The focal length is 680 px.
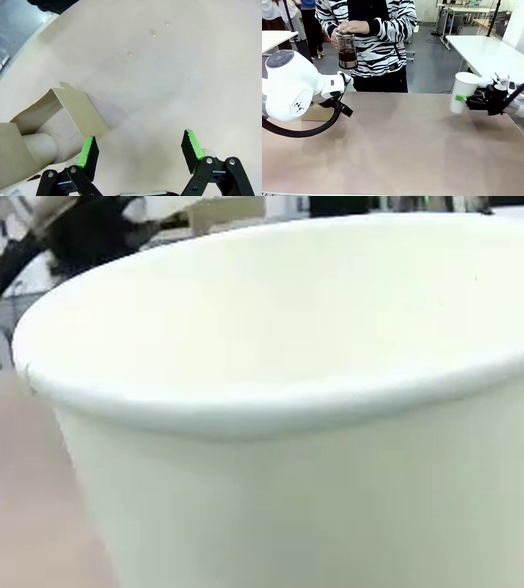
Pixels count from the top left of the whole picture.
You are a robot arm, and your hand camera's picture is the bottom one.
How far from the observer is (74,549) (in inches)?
20.24

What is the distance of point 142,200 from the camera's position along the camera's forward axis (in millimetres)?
525

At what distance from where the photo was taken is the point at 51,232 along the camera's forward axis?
53.9 cm

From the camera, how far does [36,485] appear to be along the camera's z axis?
2.030ft

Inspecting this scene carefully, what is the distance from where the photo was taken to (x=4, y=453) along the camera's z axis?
2.285 feet

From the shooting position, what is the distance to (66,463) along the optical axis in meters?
0.658

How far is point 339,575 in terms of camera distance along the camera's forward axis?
67mm

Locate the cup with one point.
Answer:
[334,483]
